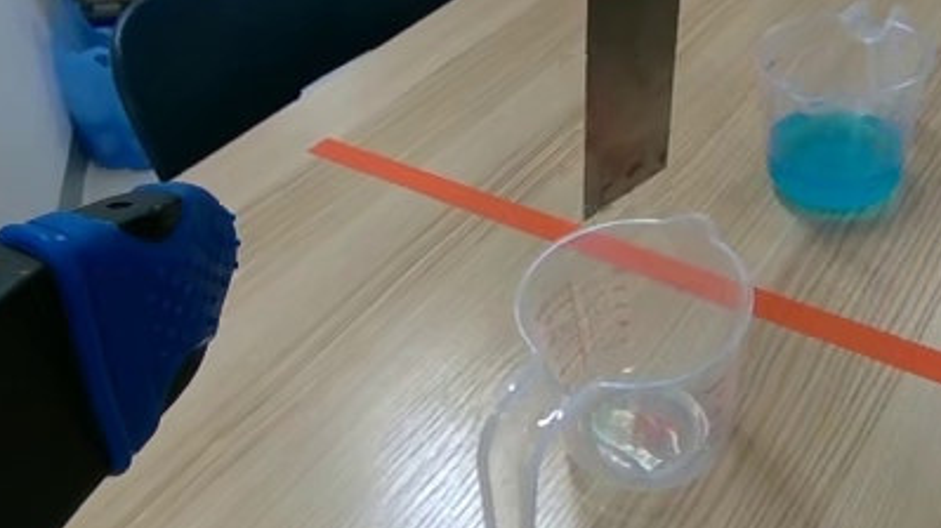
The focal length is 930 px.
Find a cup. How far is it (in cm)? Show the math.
Position in the image: (843, 74)
Endpoints: (842, 11), (859, 213)
Size in the image = sqrt((859 - 842)**2 + (213 - 11)**2) = 203 px
Real size ~ 11.9 cm
Depth = focal length * real size / size in the image = 930 * 11.9 / 203 = 54.5 cm
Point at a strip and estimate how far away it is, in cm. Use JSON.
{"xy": [902, 354], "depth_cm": 43.4}
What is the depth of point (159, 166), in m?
0.699
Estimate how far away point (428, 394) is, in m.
0.451
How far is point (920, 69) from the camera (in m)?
0.497
